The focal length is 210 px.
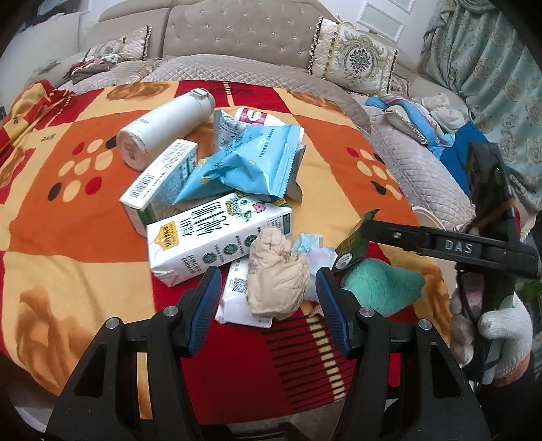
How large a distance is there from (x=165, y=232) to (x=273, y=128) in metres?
0.129

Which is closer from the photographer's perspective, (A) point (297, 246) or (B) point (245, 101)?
(A) point (297, 246)

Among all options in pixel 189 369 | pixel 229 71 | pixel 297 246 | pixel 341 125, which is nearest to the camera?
pixel 189 369

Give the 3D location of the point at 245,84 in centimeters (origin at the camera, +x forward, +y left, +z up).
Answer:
(49.2, 6.4, 38.3)

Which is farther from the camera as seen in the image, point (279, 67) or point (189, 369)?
point (279, 67)

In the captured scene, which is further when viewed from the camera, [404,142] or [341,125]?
[404,142]

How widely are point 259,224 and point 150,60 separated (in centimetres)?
170.3

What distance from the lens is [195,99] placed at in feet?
0.876

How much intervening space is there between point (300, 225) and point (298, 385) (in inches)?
6.77

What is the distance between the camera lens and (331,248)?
18.7 cm

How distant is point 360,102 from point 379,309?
1567 millimetres

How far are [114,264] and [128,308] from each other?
0.156ft

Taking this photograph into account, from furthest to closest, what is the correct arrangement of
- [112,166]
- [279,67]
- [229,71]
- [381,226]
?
[279,67] → [229,71] → [112,166] → [381,226]

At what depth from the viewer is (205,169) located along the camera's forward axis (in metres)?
0.180

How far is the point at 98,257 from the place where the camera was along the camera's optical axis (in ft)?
0.522

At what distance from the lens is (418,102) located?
1071mm

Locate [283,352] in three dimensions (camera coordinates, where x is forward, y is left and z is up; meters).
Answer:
(0.156, -0.013, -0.114)

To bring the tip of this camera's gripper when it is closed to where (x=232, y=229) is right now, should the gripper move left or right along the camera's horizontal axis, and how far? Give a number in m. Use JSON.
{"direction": "left", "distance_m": 0.026}

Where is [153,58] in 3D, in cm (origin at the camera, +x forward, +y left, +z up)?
(104.0, 87.2, 123.8)

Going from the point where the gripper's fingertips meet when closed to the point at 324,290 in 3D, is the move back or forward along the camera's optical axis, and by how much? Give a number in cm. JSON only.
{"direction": "back", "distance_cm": 2.8}

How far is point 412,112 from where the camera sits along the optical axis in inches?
33.93

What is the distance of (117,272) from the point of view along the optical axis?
0.520ft

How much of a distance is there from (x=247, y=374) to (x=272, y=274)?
93 millimetres

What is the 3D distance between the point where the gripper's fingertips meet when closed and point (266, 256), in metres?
0.017

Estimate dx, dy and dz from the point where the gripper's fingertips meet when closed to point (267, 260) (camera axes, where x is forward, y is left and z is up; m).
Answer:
(0.011, 0.000, 0.008)

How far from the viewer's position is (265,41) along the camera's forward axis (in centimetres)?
107.8

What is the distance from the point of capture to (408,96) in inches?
53.80
